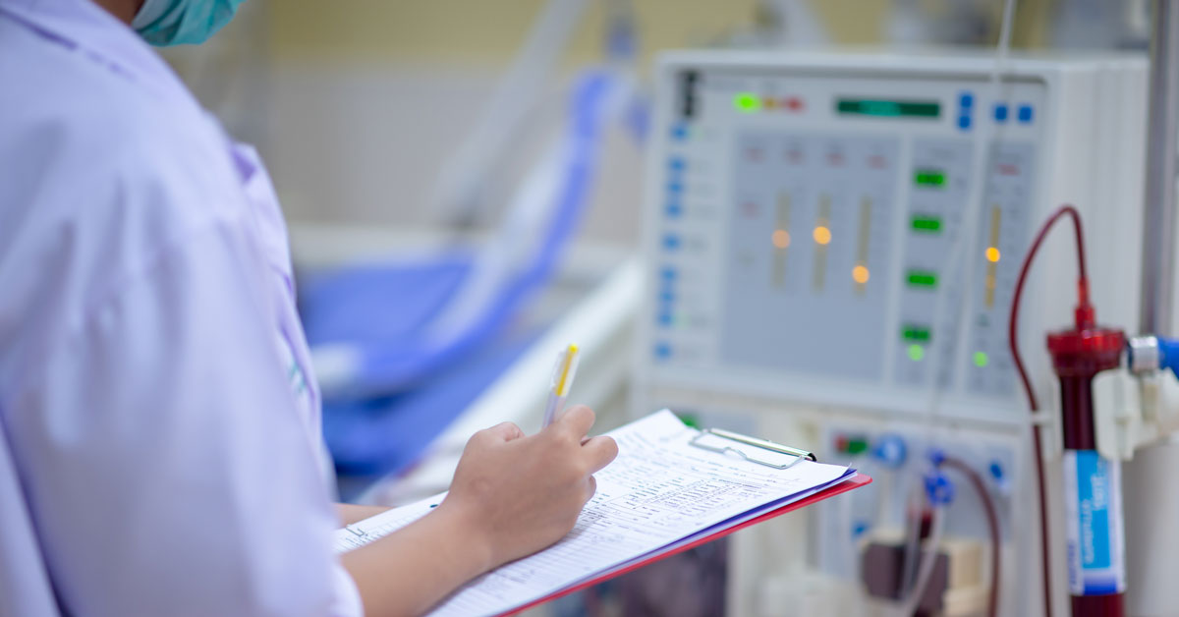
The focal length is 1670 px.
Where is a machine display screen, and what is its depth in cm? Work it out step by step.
Position in the image: (889, 107)
Endpoints: (835, 105), (941, 110)
Apparent span = √((941 − 835)² + (110 − 105)²) = 106 px
Real span ≈ 9.8 cm
Depth = focal length × real span ÷ apparent span = 1670 × 9.8 ÷ 106 = 154.4 cm
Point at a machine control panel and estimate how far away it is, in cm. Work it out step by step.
Position in the image: (839, 228)
Endpoints: (648, 239), (1031, 217)
Apparent span = √((1031 − 648)² + (239 − 217)²) = 384 px
Real span ≈ 36.0 cm
Depth = focal length × real span ÷ apparent span = 1670 × 36.0 ÷ 384 = 156.6 cm
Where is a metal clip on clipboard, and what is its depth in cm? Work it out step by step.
Position in the image: (754, 444)
Endpoints: (694, 436), (817, 459)
Apparent span = √((817 − 694)² + (459 − 436)²) = 125 px
Real span ≈ 9.4 cm
Depth = focal length × real span ÷ apparent span = 1670 × 9.4 ÷ 125 = 125.6 cm
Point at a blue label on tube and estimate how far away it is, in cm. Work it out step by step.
Position in the image: (1094, 524)
Endpoints: (1089, 450), (1098, 594)
Apparent span = √((1098 − 1089)² + (594 − 450)²) = 144 px
Real span ≈ 11.5 cm
Depth = focal length × real span ÷ apparent span = 1670 × 11.5 ÷ 144 = 133.4 cm
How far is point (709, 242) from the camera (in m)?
1.636
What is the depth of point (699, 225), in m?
1.640
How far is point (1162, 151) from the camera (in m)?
1.383
